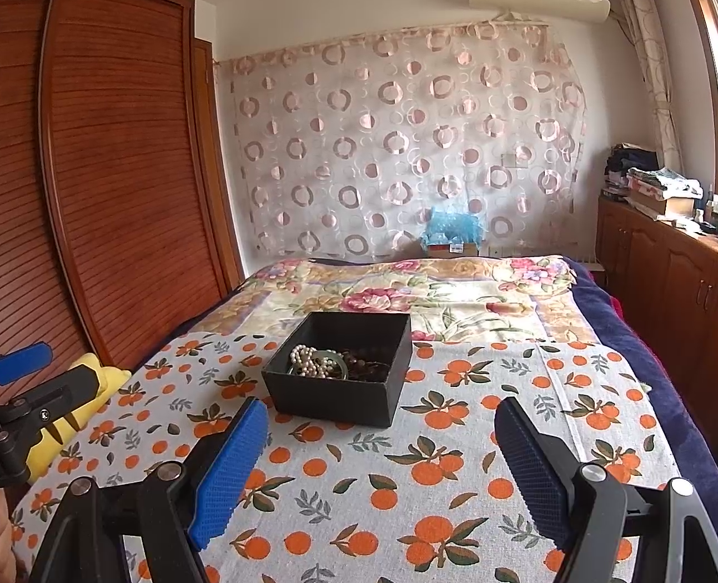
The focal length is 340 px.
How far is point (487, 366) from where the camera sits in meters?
0.37

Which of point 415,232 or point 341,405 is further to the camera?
point 415,232

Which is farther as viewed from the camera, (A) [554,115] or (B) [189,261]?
(A) [554,115]

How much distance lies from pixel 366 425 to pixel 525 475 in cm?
24.7

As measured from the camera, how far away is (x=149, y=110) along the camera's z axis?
3.070ft

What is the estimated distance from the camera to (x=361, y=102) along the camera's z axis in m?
1.86

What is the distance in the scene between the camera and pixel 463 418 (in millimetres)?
299

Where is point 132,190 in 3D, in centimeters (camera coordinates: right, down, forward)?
(-75.7, -34.5, 92.4)

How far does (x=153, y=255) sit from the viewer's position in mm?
1043

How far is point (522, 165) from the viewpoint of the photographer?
178.5 centimetres

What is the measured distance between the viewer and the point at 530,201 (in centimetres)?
184.8

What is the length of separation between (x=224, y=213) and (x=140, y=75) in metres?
1.43

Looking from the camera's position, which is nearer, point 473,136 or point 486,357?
point 486,357

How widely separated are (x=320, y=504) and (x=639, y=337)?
5.870ft

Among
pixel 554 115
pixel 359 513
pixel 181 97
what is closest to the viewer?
pixel 359 513

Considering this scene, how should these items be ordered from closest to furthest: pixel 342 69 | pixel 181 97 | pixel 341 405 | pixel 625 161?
pixel 341 405 → pixel 181 97 → pixel 625 161 → pixel 342 69

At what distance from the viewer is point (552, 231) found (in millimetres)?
1874

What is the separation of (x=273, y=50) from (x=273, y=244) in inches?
54.52

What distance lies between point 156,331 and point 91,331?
0.29m

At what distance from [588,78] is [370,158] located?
1.51 meters

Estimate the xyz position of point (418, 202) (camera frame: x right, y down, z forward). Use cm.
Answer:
(36.7, -55.5, 206.5)

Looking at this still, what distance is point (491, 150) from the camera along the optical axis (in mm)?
1816

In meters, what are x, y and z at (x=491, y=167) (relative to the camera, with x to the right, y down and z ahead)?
(0.785, -0.760, 1.861)
